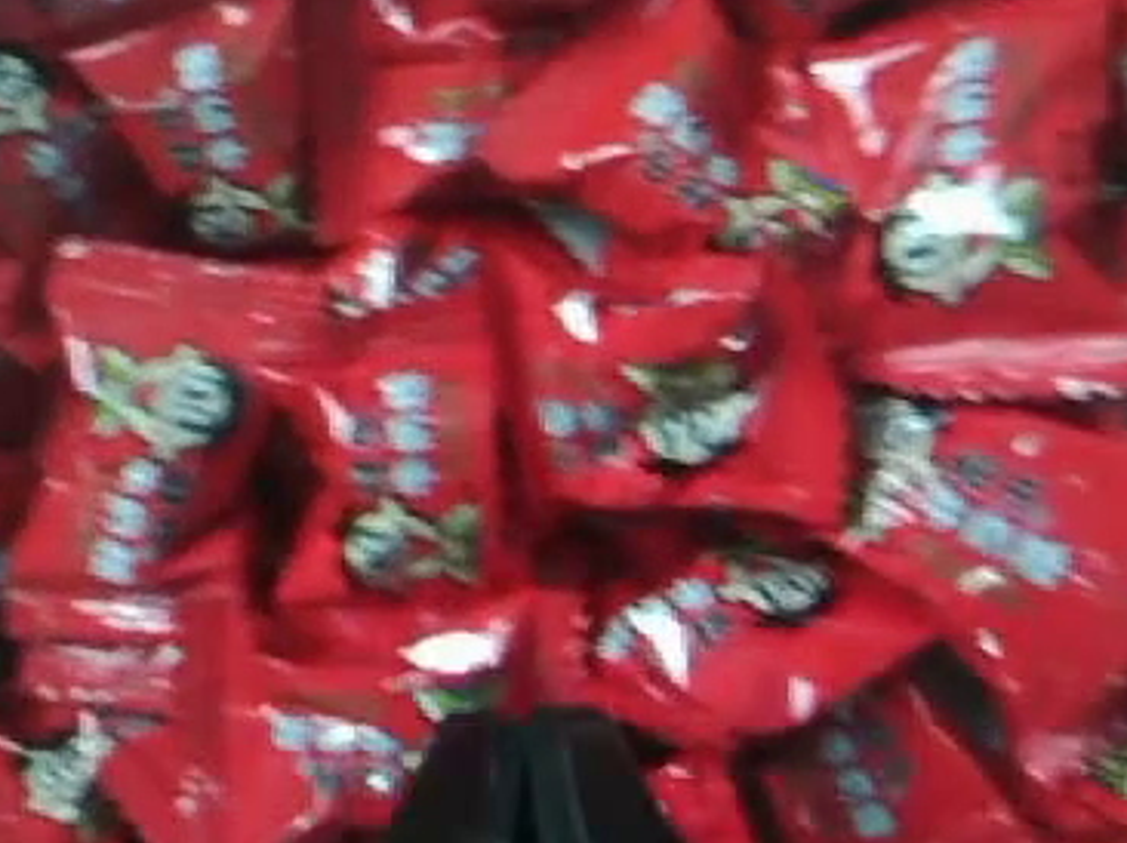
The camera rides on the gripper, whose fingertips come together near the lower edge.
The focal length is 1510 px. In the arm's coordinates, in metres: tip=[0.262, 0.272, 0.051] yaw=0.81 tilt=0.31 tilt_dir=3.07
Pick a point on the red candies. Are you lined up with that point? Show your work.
Red candies: pixel (632, 401)
Going straight down, the gripper lands at: (599, 674)
Gap right in the picture ≈ 0.004 m
Gap up in the picture ≈ 0.030 m
Picture right, in the arm's axes = (cos(yaw), sin(yaw)) = (cos(0.81), sin(0.81)) = (0.689, 0.724)
Picture up, in the arm's axes = (-sin(yaw), cos(yaw)) = (-0.724, 0.689)
Move = gap right · picture right + gap up · picture up = 0.004 · (0.689, 0.724) + 0.030 · (-0.724, 0.689) = (-0.019, 0.024) m
New position = tip + move = (0.262, 0.272) + (-0.019, 0.024) = (0.243, 0.296) m
Distance to move = √((-0.019)² + 0.024²) = 0.031 m
Lined up (within 0.02 m)? 0.031 ≥ 0.02, so no
